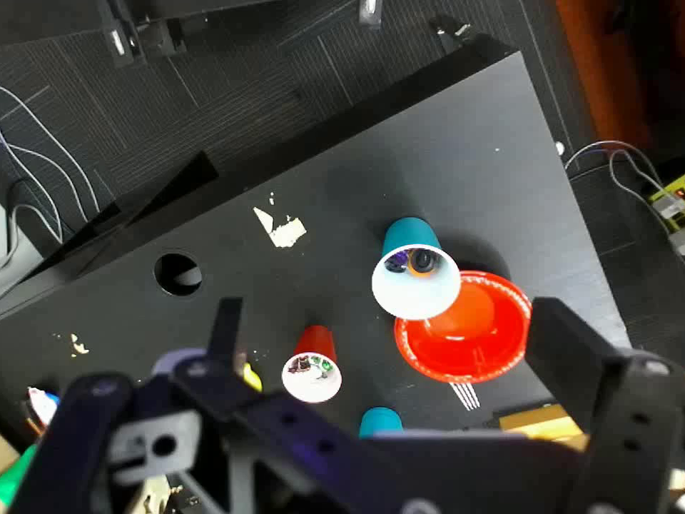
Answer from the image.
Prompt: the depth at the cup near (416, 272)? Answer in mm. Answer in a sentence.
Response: Seen from the camera, the cup near (416, 272) lies at a depth of 653 millimetres.

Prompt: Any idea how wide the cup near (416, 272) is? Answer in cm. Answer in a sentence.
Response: The cup near (416, 272) is roughly 9.9 centimetres across.

